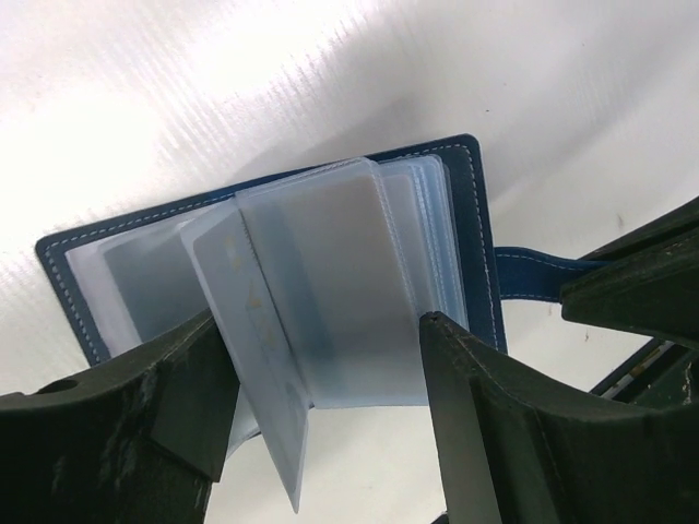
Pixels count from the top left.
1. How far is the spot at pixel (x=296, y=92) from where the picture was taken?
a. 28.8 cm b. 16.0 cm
b
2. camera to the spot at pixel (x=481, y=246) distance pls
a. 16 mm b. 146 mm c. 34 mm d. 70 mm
b
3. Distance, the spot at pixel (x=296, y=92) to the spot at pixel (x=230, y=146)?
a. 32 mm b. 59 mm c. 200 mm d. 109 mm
a
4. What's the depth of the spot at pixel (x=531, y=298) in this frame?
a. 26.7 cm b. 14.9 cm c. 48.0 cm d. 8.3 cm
b
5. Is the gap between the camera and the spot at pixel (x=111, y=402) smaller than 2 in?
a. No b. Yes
a
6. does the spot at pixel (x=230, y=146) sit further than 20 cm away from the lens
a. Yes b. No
b
